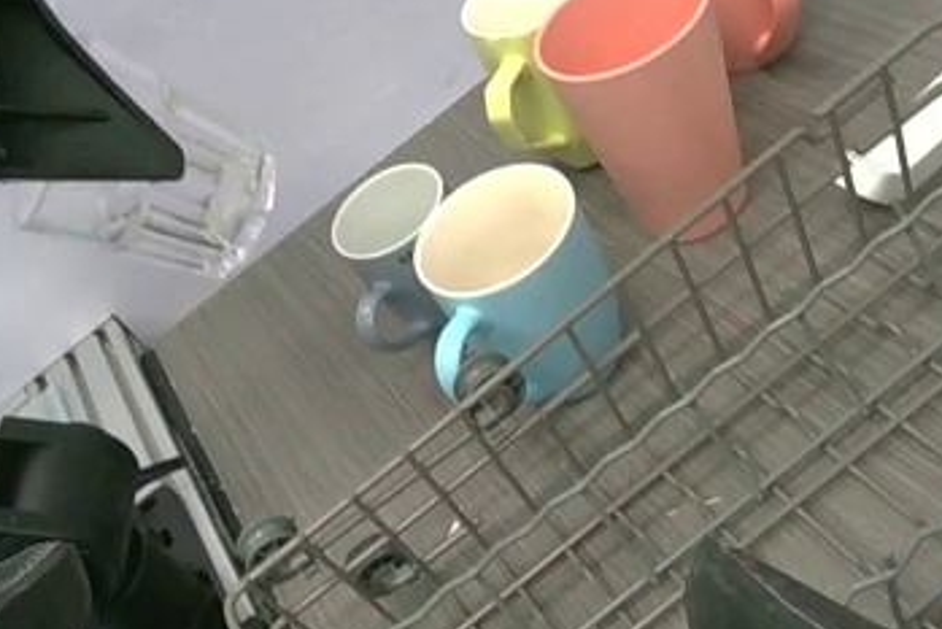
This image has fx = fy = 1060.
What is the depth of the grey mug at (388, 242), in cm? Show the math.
Actual span ≈ 10.2 cm
Edge pixels: (388, 168), (388, 349)
Span in pixels = 349 − 168 = 181 px
Distance from the camera = focal length × actual span / span in pixels = 1060 × 10.2 / 181 = 59.7 cm
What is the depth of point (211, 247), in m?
0.446
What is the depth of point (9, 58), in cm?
36.3
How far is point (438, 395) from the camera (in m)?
0.601
